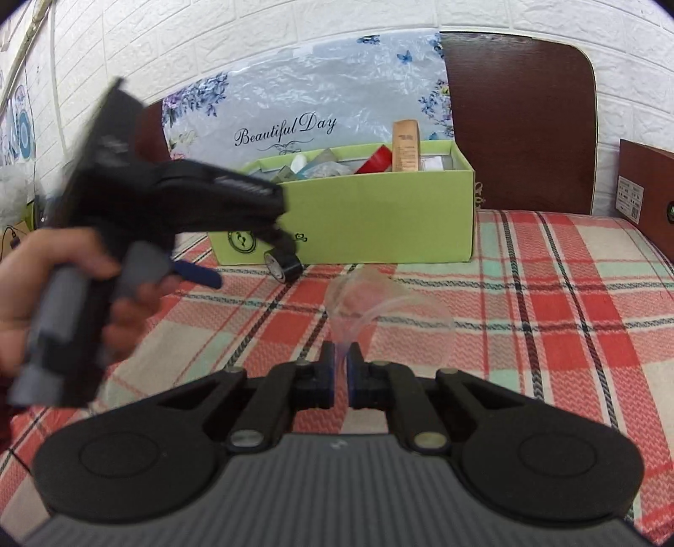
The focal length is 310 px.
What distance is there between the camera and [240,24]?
36.4 centimetres

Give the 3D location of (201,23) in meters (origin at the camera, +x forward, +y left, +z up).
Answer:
(0.372, 0.237, 0.434)

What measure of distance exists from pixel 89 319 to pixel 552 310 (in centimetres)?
30.3

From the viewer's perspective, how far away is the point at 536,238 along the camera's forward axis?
285 millimetres

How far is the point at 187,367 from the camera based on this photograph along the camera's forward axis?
8.27 inches

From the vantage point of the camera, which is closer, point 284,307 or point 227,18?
point 284,307

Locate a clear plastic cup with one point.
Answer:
[379, 303]

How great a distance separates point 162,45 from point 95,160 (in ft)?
1.714

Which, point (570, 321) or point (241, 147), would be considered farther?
point (241, 147)

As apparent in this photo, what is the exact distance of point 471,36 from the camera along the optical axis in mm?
280

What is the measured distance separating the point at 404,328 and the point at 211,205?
0.148 metres

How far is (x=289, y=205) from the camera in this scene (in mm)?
284

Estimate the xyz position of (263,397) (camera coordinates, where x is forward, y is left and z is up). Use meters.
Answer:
(0.074, 0.019, -0.032)

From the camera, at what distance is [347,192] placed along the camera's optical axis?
0.263m

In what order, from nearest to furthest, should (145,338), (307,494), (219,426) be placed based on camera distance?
1. (307,494)
2. (219,426)
3. (145,338)

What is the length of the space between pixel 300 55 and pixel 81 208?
0.363 meters

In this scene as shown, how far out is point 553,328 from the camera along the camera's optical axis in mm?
185

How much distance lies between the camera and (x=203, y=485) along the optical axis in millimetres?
40
